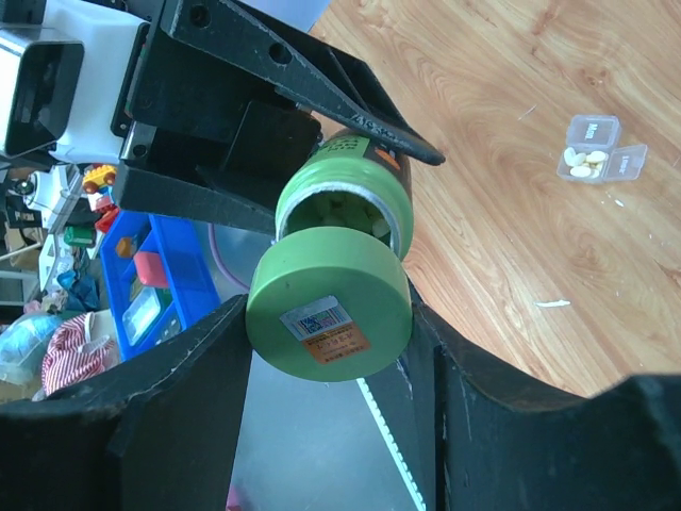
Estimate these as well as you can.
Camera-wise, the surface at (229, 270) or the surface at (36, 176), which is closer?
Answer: For the surface at (229, 270) versus the surface at (36, 176), closer to the camera is the surface at (229, 270).
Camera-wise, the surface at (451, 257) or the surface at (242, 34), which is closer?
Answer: For the surface at (451, 257) versus the surface at (242, 34), closer to the camera is the surface at (242, 34).
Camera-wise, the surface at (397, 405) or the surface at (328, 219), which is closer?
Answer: For the surface at (397, 405) versus the surface at (328, 219), closer to the camera is the surface at (328, 219).
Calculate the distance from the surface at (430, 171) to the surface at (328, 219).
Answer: The surface at (430, 171) and the surface at (328, 219) are 39.5 cm apart.
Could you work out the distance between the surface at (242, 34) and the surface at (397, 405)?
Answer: The straight-line distance between the surface at (242, 34) and the surface at (397, 405) is 43.8 cm.
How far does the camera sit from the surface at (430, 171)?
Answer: The scene depth at the surface at (430, 171) is 53.3 cm.
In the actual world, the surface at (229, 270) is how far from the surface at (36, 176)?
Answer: The actual distance between the surface at (229, 270) and the surface at (36, 176) is close to 89.1 cm.
